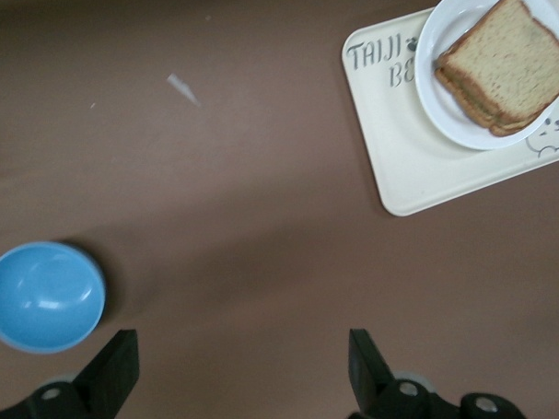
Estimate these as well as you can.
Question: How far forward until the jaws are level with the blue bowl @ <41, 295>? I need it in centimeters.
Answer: I'd say 28.4 centimeters.

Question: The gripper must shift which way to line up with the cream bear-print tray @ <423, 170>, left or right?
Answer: Easy: right.

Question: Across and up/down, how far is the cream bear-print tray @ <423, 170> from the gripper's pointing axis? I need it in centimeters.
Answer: Go 23.7 centimeters to the right and 7.6 centimeters up.

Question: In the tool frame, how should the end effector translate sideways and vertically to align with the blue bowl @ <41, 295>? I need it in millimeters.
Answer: The sideways and vertical offset from the gripper's axis to the blue bowl @ <41, 295> is 280 millimeters to the left and 83 millimeters down.

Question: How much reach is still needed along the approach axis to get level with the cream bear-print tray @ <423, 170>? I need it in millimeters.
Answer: Close to 362 millimeters.

